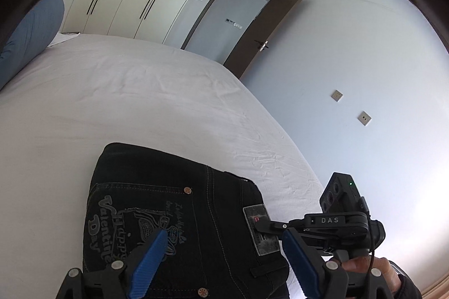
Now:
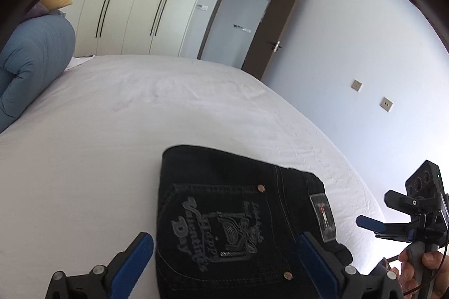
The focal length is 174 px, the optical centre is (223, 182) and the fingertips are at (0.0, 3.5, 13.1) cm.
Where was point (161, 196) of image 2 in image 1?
[89, 195]
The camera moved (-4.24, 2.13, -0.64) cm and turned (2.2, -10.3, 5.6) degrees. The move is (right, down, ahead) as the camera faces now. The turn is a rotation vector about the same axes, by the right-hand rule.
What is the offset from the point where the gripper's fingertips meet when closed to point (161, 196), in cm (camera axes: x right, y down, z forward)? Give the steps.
Same point in image 1: (89, 195)
Lens distortion: too large to triangulate
Estimated depth ~ 20.5 cm
Right of the camera ~ -7.8 cm
Down from the camera ~ 1.8 cm
Offset = (right, down, depth) - fingertips = (-7.8, 1.8, 20.5) - (0.0, 3.5, 13.1) = (-7.8, -1.7, 7.4) cm
Would the fingertips close on that exact spot? no
